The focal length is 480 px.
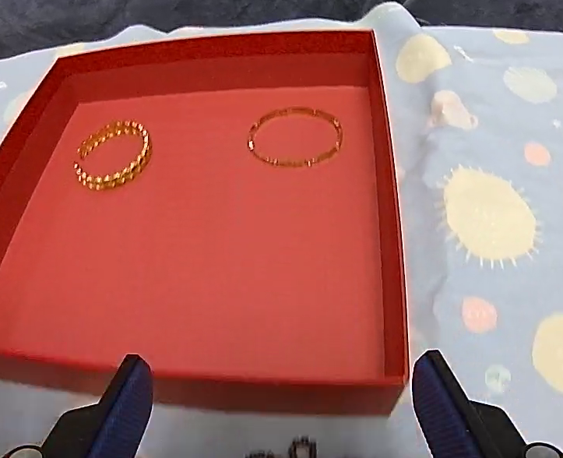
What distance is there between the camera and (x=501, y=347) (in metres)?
0.21

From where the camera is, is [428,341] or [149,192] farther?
[149,192]

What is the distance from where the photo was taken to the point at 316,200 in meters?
0.28

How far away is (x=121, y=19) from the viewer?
2.663 feet

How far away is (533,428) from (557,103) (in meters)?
0.25

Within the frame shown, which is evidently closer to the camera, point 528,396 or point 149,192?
point 528,396

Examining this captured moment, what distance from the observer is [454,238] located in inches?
9.70

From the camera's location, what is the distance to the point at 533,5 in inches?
27.83

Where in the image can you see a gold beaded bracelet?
(114,156)

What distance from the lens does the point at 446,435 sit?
8.9cm

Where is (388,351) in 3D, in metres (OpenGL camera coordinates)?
(0.049, -0.055, -0.211)

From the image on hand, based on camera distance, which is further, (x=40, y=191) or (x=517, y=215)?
(x=40, y=191)

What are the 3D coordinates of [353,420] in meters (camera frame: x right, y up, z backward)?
(0.032, -0.085, -0.202)

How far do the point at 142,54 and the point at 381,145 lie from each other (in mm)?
192

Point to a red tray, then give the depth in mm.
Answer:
(279,393), 179 mm

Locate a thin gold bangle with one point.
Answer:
(297,138)

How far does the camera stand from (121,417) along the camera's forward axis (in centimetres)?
9.2

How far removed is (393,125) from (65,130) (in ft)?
0.81

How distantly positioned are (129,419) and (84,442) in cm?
1.7

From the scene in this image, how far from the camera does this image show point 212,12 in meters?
0.80
